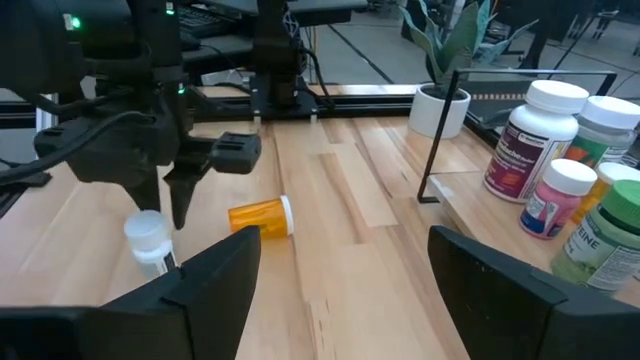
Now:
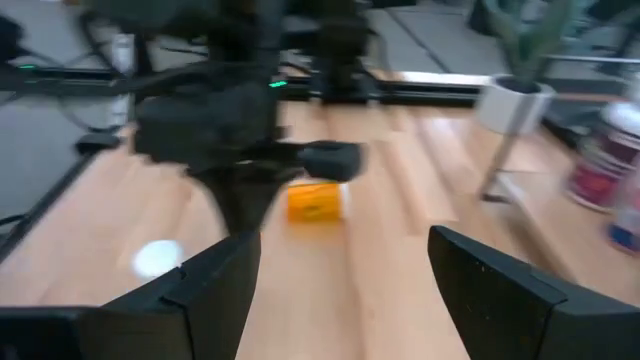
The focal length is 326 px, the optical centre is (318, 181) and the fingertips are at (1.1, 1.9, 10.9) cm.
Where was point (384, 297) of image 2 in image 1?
[333, 308]
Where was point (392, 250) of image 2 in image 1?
[338, 260]
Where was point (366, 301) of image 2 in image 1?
[315, 314]
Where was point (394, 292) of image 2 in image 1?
[342, 302]
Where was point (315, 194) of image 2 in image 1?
[260, 214]
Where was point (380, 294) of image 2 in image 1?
[329, 305]
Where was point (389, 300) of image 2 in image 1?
[338, 310]
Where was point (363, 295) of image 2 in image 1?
[312, 309]
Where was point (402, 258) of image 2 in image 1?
[348, 267]
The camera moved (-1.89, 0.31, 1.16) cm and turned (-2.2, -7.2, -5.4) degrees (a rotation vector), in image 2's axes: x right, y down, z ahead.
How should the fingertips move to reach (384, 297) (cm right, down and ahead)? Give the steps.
Match in image 1: (333, 308)
Lens distortion: small
Without the rotation = (333, 308) rotated by (2.2, 7.2, 5.4) degrees = (362, 298)
Shift in x = 362 - 384 = -22 px
Pixels from centre = 362 - 318 = 44 px
Depth = (focal length * move right - pixels from centre * move ahead) / shift = (326 * (-1.89) - 44 * 1.16) / (-22) = (-616.14 - 51.04) / (-22) = -667.18 / (-22) = 30.3 cm
Right of the camera = (x - centre x) * depth / focal length = (384 - 318) * 30.3 / 326 = 6.1 cm
Down from the camera = (y - centre y) * depth / focal length = (297 - 181) * 30.3 / 326 = 10.8 cm
Offset = (right, down, depth) - fingertips = (6.1, 10.8, 30.3) - (1.1, 1.9, 10.9) = (5.0, 8.9, 19.4) cm
Would the fingertips close on that exact spot? no
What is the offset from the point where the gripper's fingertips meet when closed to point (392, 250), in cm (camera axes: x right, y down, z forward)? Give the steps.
Match in image 1: (338, 260)
Lens distortion: small
Without the rotation = (338, 260) rotated by (2.2, 7.2, 5.4) degrees = (372, 251)
Shift in x = 372 - 392 = -20 px
Pixels from centre = 372 - 318 = 54 px
Depth = (focal length * move right - pixels from centre * move ahead) / shift = (326 * (-1.89) - 54 * 1.16) / (-20) = (-616.14 - 62.64) / (-20) = -678.78 / (-20) = 33.9 cm
Right of the camera = (x - centre x) * depth / focal length = (392 - 318) * 33.9 / 326 = 7.7 cm
Down from the camera = (y - centre y) * depth / focal length = (250 - 181) * 33.9 / 326 = 7.2 cm
Offset = (right, down, depth) - fingertips = (7.7, 7.2, 33.9) - (1.1, 1.9, 10.9) = (6.6, 5.3, 23.0) cm
Would the fingertips close on that exact spot? no
